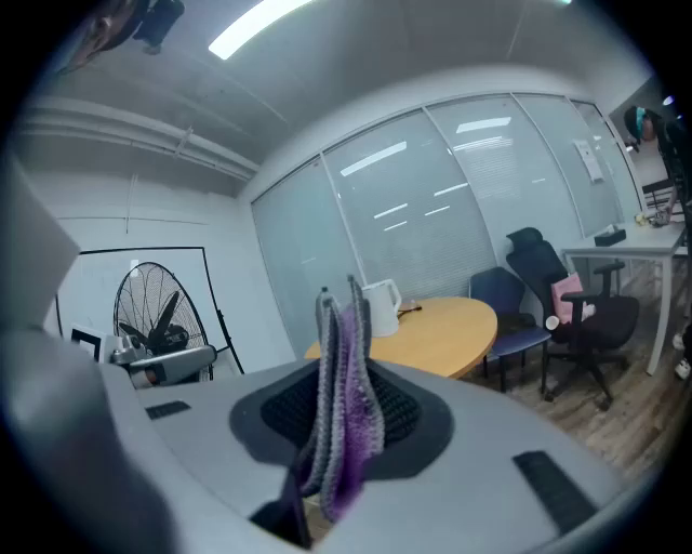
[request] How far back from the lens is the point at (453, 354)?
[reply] 0.44 meters
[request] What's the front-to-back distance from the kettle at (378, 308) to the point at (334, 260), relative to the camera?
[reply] 0.76 meters
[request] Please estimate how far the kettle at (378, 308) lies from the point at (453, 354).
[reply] 0.38 meters
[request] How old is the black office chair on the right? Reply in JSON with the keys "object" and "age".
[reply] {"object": "black office chair", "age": "can't tell from the photo"}
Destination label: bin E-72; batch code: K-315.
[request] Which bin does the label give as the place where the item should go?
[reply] The label says the item should go in bin E-72.
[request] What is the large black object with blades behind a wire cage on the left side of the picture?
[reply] It is a large black fan.
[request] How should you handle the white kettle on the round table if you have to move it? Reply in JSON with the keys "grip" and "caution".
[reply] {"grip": "hold it firmly by the handle", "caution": "keep it upright and move slowly, as it may contain hot water"}
